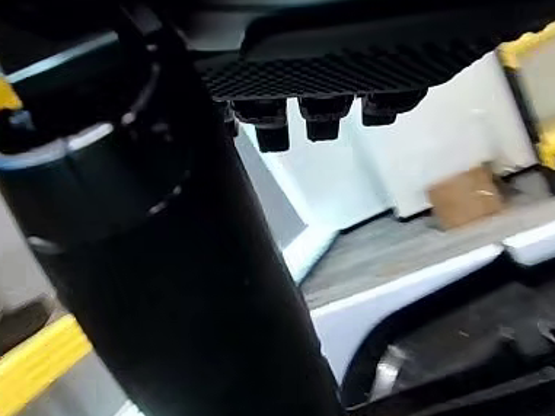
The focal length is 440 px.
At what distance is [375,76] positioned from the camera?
7.0 cm

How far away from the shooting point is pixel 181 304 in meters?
0.058

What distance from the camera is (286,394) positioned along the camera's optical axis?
0.223 feet

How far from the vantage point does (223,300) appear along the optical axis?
0.059 m

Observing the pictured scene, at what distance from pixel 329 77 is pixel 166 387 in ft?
0.174

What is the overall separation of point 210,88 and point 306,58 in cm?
1.7

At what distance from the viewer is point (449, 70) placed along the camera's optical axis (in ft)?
0.223

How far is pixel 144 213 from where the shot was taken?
5.2 cm

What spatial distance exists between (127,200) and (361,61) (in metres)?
0.038

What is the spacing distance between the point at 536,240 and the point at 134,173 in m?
0.371

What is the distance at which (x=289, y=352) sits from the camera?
6.7 centimetres

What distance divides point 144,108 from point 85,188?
11 millimetres

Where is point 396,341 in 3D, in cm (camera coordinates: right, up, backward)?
(10.8, -12.0, -38.6)

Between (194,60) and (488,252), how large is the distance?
0.362 m

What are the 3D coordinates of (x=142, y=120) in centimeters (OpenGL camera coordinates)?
(-1.5, 1.0, -5.0)

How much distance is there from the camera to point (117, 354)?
6.1cm

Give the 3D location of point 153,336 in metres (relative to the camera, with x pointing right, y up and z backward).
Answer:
(-0.017, -0.018, -0.060)

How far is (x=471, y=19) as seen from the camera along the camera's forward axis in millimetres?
56
